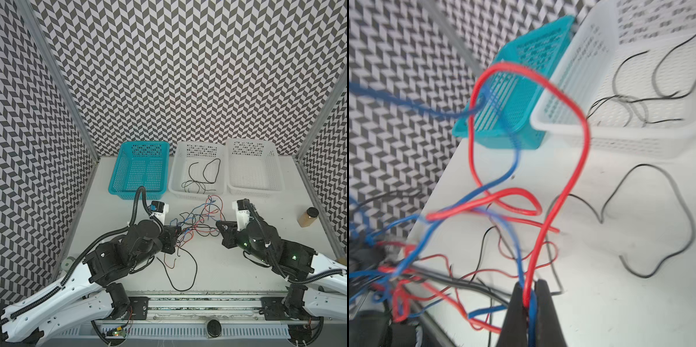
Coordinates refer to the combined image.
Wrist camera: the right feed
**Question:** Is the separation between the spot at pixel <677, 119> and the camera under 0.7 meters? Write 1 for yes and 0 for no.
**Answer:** 1

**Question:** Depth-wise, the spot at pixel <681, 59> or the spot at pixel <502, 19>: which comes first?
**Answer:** the spot at pixel <681, 59>

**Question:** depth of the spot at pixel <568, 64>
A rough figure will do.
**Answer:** 0.41 meters

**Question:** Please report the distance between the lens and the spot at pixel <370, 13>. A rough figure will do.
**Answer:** 0.55 meters

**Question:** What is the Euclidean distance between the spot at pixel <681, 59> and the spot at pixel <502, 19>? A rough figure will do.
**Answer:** 0.49 meters

